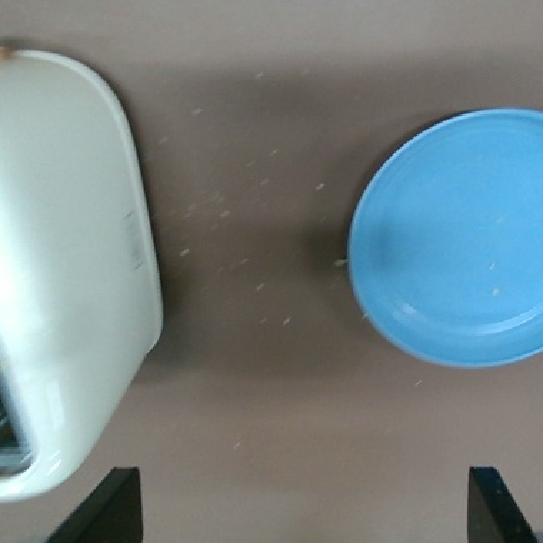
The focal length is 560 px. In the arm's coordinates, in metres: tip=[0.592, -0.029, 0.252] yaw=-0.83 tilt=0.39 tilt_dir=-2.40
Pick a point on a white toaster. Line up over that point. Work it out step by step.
White toaster: pixel (20, 306)
Spot straight below the gripper: (325, 186)
Error right in the picture ≈ -0.137 m
Error up in the picture ≈ 0.002 m
Picture right, in the arm's axes = (cos(yaw), sin(yaw)) = (cos(-0.83), sin(-0.83)) = (0.675, -0.738)
Picture up, in the arm's axes = (-sin(yaw), cos(yaw)) = (0.738, 0.675)
Move = error right * picture right + error up * picture up = -0.137 * (0.675, -0.738) + 0.002 * (0.738, 0.675) = (-0.091, 0.102) m
New position = tip + move = (0.592, -0.029) + (-0.091, 0.102) = (0.501, 0.073) m
Distance to move = sqrt((-0.091)^2 + 0.102^2) = 0.137 m
Already lined up (within 0.02 m)? 0.137 >= 0.02, so no
